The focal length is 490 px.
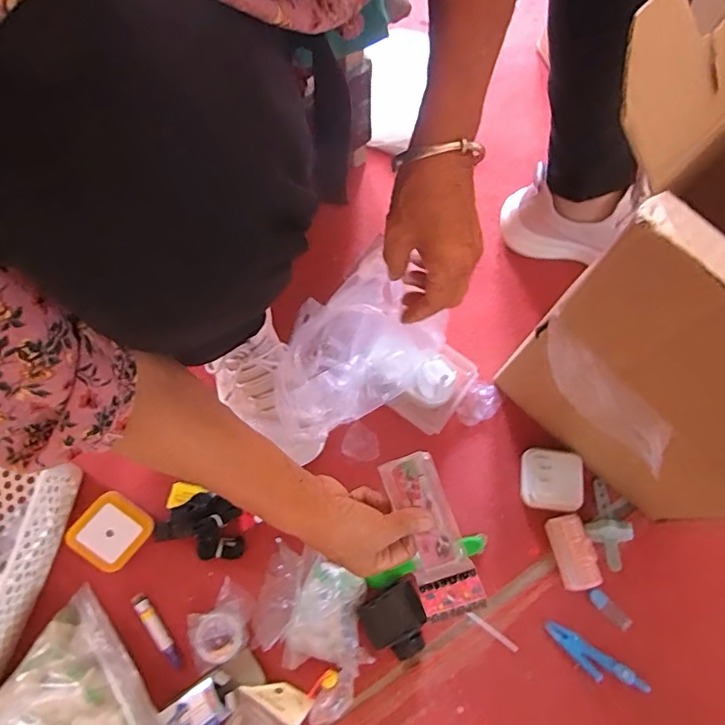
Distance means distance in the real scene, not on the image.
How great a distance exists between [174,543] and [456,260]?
41.8cm

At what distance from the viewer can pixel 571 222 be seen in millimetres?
572

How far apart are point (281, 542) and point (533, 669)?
290 millimetres

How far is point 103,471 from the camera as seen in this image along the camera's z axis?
0.53 m

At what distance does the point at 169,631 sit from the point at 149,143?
0.47 meters

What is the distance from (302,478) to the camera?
381 mm

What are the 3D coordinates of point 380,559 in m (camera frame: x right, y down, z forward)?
(0.015, 0.160, 0.398)

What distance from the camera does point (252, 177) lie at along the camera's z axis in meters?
0.44

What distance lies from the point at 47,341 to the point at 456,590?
1.105 feet

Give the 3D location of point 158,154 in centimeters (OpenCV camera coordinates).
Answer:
(-17.8, -18.2, 42.8)

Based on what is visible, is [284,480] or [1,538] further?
[1,538]

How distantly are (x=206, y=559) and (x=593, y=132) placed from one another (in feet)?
1.93

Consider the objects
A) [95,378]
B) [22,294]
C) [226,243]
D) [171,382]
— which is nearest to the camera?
[22,294]

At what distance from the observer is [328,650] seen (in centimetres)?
47.8

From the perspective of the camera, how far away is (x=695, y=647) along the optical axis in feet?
1.79

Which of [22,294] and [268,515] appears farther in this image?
[268,515]

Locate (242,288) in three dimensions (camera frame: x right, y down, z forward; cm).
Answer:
(-11.5, -7.1, 47.0)

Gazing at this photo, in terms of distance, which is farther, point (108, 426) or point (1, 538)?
point (1, 538)

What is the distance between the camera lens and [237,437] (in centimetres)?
35.7

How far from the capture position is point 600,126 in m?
0.48

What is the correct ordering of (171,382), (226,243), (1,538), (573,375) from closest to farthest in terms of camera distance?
(171,382), (573,375), (226,243), (1,538)

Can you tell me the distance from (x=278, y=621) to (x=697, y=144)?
20.23 inches

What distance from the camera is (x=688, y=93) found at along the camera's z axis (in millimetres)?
223
